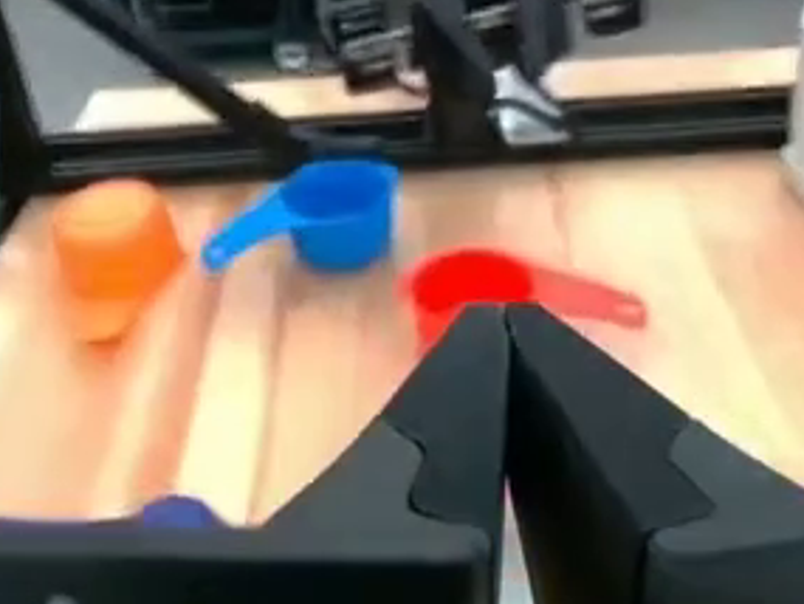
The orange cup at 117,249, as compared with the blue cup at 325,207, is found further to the left in the image.
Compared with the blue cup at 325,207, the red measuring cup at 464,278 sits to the right in the photo.
